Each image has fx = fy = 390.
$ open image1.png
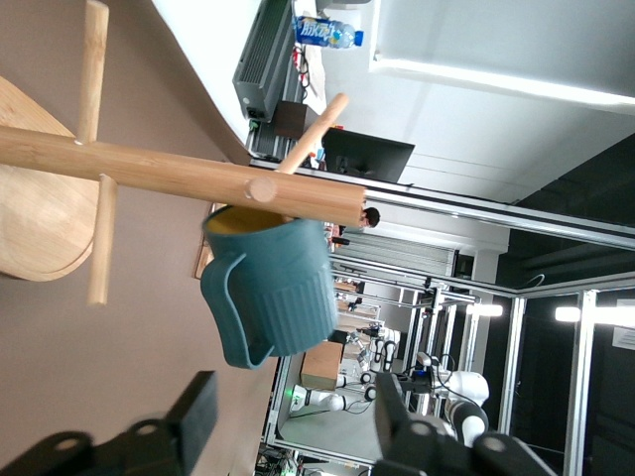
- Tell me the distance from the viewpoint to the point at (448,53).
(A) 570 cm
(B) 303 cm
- B
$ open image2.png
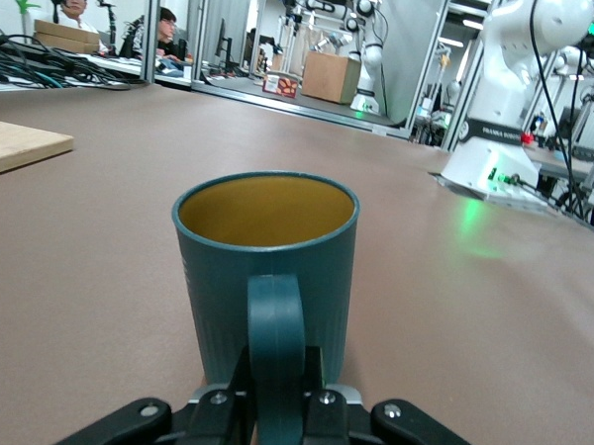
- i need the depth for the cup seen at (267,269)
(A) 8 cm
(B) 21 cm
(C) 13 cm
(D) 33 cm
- C
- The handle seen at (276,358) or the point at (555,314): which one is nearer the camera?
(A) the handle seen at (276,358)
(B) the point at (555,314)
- A
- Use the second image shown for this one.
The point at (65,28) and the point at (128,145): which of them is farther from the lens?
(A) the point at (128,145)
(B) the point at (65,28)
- B
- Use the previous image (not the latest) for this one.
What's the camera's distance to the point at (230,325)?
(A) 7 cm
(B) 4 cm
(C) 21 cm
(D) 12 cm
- C
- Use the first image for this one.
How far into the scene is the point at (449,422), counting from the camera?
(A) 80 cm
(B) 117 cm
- B
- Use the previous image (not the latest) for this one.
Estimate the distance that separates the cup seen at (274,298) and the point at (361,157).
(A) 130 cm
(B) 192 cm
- A
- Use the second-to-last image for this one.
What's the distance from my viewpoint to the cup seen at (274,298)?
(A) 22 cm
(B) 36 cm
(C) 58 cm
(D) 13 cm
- A
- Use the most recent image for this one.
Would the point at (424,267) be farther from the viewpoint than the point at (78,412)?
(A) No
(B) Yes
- B
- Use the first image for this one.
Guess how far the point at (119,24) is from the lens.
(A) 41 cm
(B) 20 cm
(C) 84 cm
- A
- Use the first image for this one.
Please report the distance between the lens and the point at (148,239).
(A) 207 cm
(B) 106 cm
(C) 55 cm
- C
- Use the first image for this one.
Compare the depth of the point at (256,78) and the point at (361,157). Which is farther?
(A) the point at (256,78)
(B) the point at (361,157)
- B
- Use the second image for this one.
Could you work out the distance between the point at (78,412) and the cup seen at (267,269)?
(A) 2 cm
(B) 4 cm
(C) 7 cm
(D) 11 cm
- D
